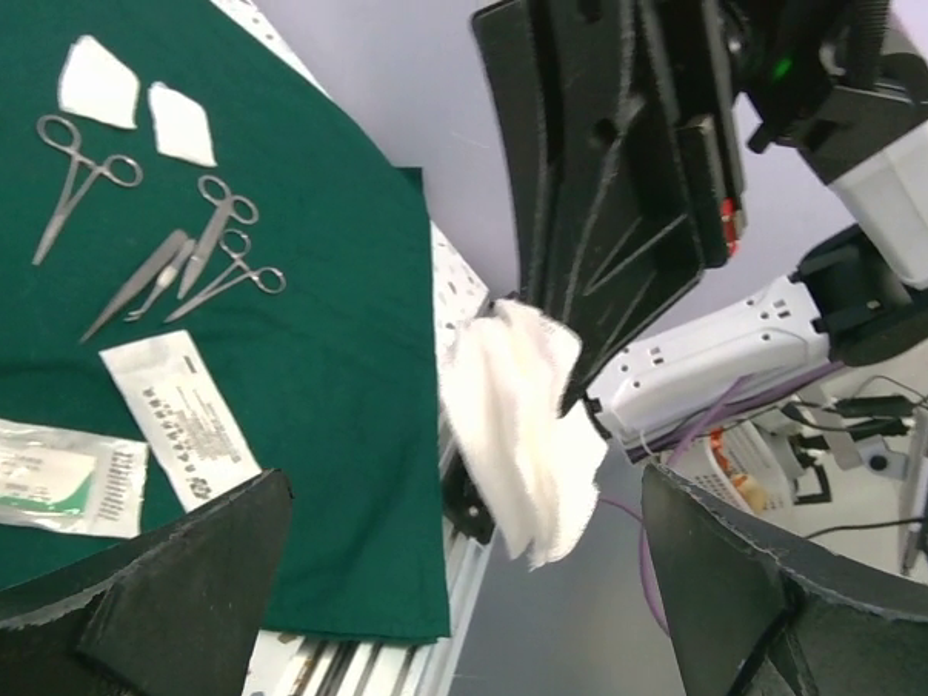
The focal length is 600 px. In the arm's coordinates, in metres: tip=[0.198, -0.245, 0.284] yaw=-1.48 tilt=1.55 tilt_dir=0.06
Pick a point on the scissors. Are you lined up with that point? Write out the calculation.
Scissors: pixel (117, 168)
Where the gripper would land if lowered straight down: (466, 473)
Offset right in the picture ≈ -0.101 m
Offset up in the picture ≈ 0.322 m
Picture right, in the arm's axes = (cos(yaw), sin(yaw)) = (cos(-1.48), sin(-1.48)) = (0.091, -0.996)
Picture up, in the arm's axes = (-sin(yaw), cos(yaw)) = (0.996, 0.091)
Move = offset right * picture right + offset up * picture up = -0.101 * (0.091, -0.996) + 0.322 * (0.996, 0.091) = (0.312, 0.130) m
Goal = tip + move = (0.198, -0.245) + (0.312, 0.130) = (0.510, -0.115) m
Distance to move = sqrt(0.312^2 + 0.130^2) = 0.338 m
Lined up (within 0.02 m)? 0.338 >= 0.02, so no
